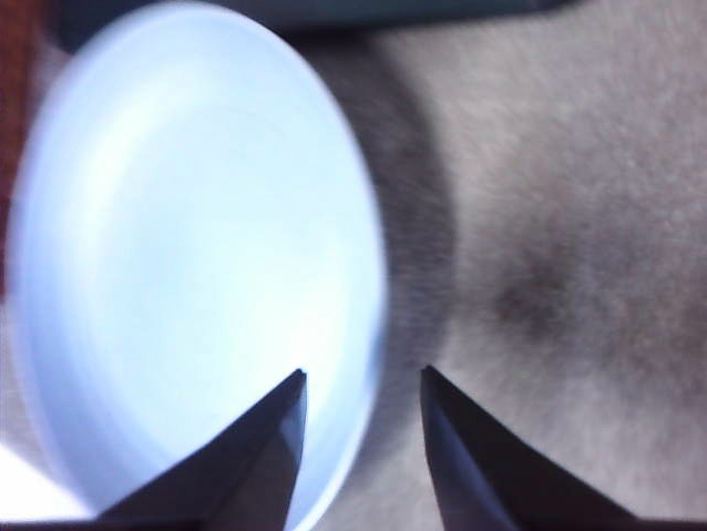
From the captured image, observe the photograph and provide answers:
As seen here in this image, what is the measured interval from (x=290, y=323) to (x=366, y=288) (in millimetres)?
33

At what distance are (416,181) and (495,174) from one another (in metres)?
0.025

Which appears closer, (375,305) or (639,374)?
(639,374)

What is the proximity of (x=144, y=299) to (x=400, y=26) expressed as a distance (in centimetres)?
15.0

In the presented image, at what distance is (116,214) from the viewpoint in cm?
22.6

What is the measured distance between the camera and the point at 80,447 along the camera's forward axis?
20.8 cm

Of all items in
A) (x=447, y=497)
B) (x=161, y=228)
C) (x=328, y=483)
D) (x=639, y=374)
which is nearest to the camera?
(x=447, y=497)

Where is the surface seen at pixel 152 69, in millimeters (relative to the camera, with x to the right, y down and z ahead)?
(-75, -74, 190)

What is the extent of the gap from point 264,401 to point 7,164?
0.788 feet

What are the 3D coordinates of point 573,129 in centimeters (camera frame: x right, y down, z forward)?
(5.7, -3.5, 12.9)

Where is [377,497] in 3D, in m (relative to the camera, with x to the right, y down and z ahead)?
(0.008, 0.075, 0.163)

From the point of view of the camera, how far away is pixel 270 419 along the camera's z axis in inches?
3.73

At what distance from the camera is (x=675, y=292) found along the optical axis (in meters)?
0.118

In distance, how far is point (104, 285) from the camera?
23.1 centimetres

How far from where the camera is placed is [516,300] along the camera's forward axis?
0.452ft

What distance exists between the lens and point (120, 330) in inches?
8.92

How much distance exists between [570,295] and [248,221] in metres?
0.112

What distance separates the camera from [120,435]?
0.709ft

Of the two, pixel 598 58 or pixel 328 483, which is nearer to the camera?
pixel 598 58

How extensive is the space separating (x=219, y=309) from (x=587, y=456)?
0.435 feet

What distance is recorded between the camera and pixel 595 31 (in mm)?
126

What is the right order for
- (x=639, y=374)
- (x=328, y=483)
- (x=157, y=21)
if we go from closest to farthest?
1. (x=639, y=374)
2. (x=328, y=483)
3. (x=157, y=21)

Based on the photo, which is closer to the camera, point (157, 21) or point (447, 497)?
point (447, 497)
